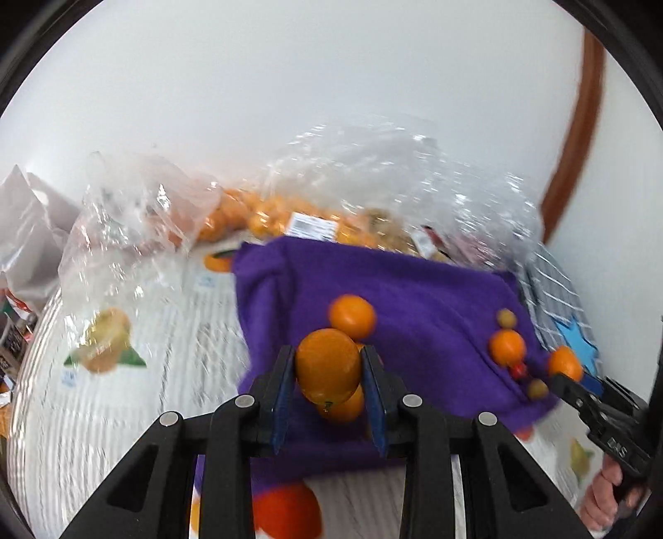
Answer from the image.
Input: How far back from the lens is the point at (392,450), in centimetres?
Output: about 6.6 centimetres
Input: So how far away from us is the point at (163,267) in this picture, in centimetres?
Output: about 21.4 centimetres
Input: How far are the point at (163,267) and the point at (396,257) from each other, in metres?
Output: about 0.253 metres
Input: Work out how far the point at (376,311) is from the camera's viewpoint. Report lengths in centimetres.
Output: about 25.9 centimetres
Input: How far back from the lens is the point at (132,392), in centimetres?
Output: about 13.7 centimetres
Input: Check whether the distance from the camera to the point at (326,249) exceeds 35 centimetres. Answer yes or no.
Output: no
